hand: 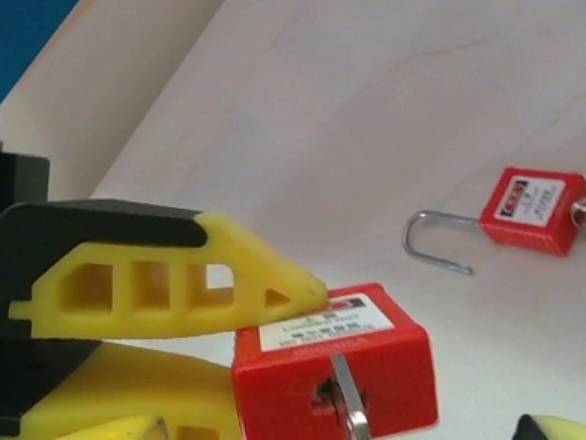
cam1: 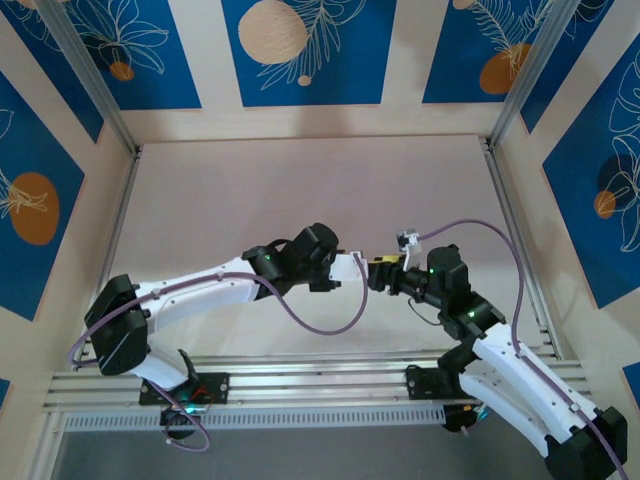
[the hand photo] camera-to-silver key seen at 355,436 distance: 100 millimeters
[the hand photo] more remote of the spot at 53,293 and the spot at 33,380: the spot at 33,380
